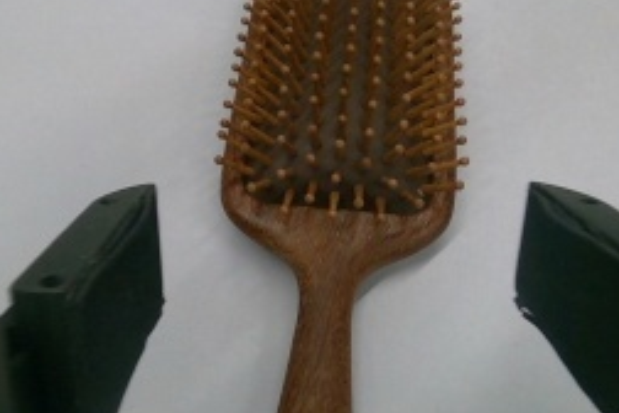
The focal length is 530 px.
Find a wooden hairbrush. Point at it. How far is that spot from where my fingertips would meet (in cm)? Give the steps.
Where the fingertips would meet: pixel (331, 217), depth ≈ 11.2 cm
Wooden hairbrush: pixel (337, 161), depth ≈ 17.7 cm
Forward = object depth − fingertip depth = 17.7 − 11.2 = 6.5 cm
Right of the fingertips ≈ 0.8 cm
Down from the fingertips ≈ -1.5 cm
Distance = √(forward² + right² + down²) = √(6.5² + 0.8² + (-1.5)²) = 6.7 cm
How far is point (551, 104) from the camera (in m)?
0.211
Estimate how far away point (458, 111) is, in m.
0.212
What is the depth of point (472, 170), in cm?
19.9
